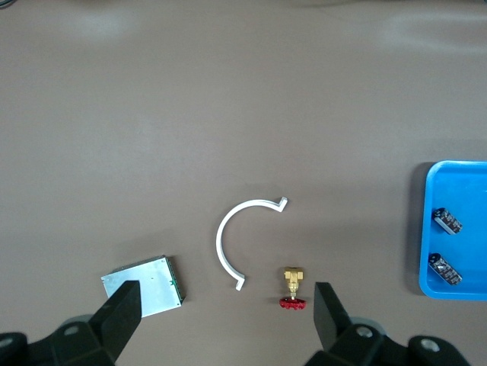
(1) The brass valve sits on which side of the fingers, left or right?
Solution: Right
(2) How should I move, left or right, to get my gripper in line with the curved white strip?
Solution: Right
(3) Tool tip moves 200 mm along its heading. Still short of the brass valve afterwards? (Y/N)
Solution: Y
